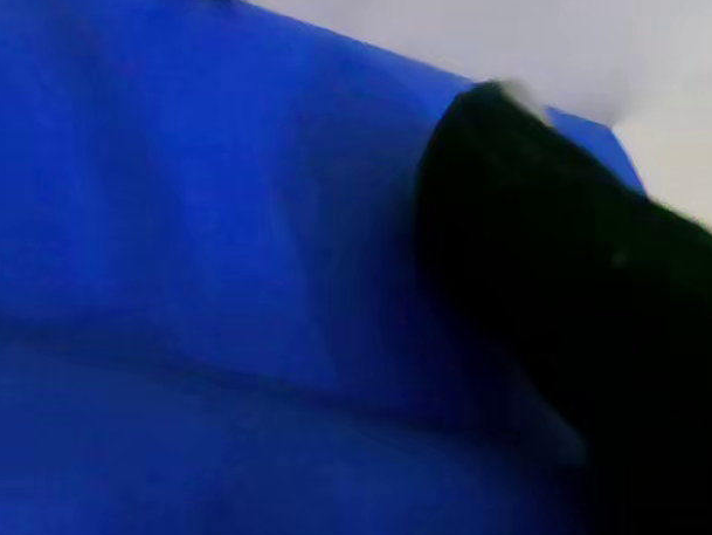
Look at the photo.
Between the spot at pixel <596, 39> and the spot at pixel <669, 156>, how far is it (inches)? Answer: About 1.7 in
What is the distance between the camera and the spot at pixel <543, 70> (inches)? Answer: About 4.7 in
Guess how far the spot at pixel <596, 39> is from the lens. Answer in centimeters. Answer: About 11.0 cm
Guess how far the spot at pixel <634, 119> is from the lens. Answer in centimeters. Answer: About 13.0 cm
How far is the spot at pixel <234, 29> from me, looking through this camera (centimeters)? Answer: About 10.0 cm
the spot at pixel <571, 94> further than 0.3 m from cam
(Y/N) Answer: N
